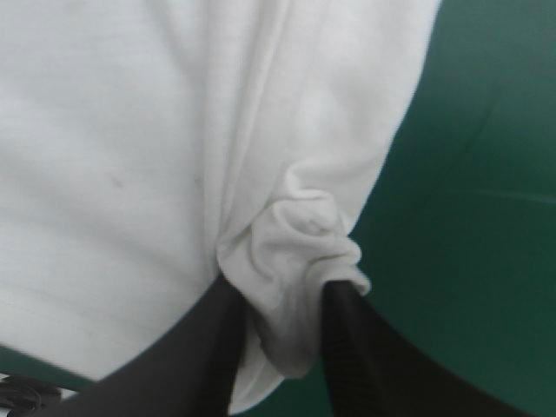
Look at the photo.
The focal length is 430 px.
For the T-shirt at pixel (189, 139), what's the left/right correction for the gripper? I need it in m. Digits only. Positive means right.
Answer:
-0.023
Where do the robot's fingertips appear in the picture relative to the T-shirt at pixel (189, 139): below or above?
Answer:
below
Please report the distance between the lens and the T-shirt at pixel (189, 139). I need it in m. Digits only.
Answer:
0.106
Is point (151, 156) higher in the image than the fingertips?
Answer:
yes
